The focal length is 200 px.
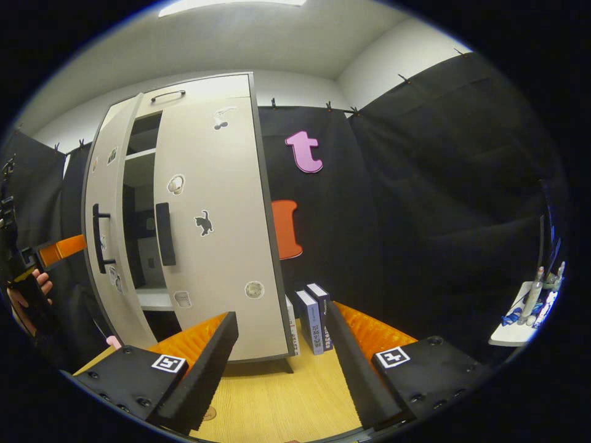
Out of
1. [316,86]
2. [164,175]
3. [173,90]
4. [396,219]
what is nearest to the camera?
[164,175]

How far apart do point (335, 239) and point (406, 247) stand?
0.402m

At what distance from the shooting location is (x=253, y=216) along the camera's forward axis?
40.9 centimetres

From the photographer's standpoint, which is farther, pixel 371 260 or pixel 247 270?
pixel 371 260

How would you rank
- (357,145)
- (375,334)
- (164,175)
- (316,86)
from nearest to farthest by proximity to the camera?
(375,334) → (164,175) → (357,145) → (316,86)

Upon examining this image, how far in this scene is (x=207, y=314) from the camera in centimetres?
35.8

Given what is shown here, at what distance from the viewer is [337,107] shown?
3.981ft

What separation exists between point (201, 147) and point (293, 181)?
2.192ft

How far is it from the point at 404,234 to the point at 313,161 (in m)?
0.681

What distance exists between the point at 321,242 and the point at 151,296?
0.844 meters

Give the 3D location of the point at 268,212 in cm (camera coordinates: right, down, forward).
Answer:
(-5.9, -2.2, 41.9)

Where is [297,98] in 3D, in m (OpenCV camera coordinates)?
(0.055, -1.319, 1.517)

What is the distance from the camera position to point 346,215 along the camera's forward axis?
108.3cm

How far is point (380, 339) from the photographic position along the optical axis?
0.084m

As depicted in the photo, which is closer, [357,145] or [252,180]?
[252,180]

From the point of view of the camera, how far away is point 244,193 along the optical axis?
1.341ft

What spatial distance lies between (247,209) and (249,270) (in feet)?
0.482

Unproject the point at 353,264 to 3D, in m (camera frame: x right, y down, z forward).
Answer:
(0.340, 0.280, 1.077)

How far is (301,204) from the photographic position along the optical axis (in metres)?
1.028

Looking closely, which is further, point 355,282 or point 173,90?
point 355,282

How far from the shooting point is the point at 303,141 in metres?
1.061

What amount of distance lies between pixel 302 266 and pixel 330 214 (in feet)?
1.144

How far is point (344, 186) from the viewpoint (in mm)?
1093
